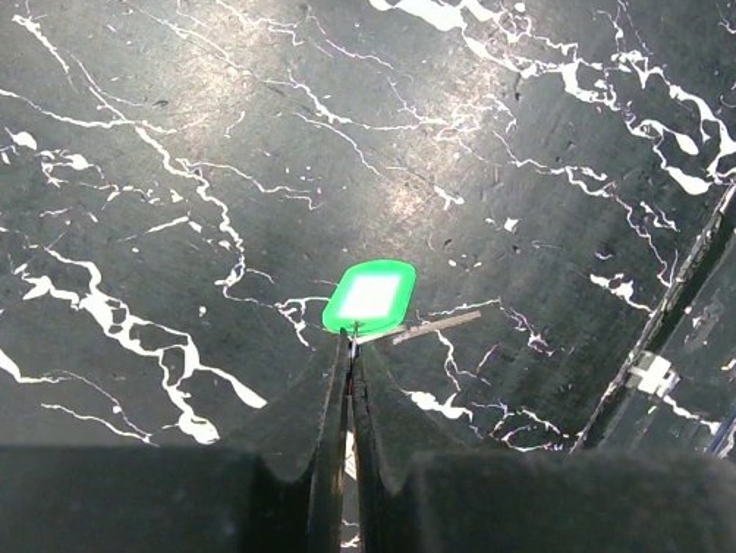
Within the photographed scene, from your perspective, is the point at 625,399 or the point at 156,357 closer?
the point at 156,357

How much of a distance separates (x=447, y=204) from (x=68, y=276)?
0.173 meters

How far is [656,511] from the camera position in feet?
0.105

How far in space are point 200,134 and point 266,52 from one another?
45mm

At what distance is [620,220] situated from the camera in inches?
11.43

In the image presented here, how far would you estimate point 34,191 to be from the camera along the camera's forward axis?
9.30 inches

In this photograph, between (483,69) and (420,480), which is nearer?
(420,480)

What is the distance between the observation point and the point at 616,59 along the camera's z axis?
274 millimetres

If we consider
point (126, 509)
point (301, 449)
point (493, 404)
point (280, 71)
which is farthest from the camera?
point (493, 404)

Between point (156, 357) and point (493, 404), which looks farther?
point (493, 404)

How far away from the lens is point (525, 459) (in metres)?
0.034

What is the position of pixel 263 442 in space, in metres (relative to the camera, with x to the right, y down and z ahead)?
(-0.015, 0.023, 0.081)

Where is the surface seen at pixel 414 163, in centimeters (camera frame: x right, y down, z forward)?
(2.1, -5.2, 26.5)

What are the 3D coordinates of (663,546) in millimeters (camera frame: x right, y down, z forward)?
(16, 14, 31)

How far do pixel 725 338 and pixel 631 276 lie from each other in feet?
0.241

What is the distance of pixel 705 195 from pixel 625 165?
0.164 feet

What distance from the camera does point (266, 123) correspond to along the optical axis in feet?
0.818

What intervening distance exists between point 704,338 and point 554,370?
0.090 m

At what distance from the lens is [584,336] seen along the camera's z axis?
29.9cm

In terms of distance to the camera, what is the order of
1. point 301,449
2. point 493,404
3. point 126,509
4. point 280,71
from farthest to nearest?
1. point 493,404
2. point 280,71
3. point 301,449
4. point 126,509

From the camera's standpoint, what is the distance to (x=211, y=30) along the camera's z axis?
0.238m

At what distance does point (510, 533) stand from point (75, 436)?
27.4cm

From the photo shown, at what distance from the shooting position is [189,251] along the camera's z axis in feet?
0.830
